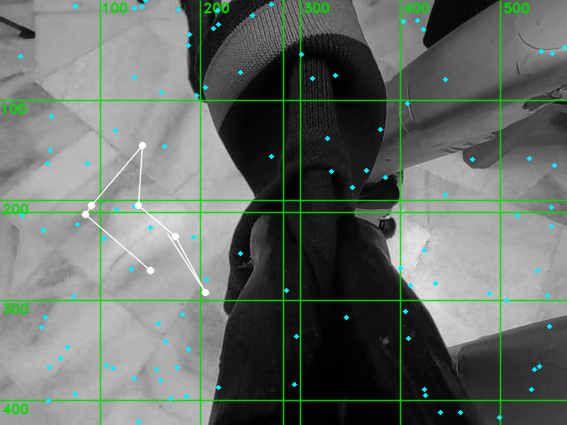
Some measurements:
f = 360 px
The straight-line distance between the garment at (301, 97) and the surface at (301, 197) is 2.5 cm.
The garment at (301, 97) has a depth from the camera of 8.4 cm.
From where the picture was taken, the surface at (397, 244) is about 85.9 cm away.
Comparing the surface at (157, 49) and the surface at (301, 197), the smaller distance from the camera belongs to the surface at (301, 197).
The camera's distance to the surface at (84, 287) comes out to 85.5 cm.
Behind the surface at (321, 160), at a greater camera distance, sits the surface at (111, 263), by 78.9 cm.
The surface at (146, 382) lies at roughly 79.6 cm from the camera.
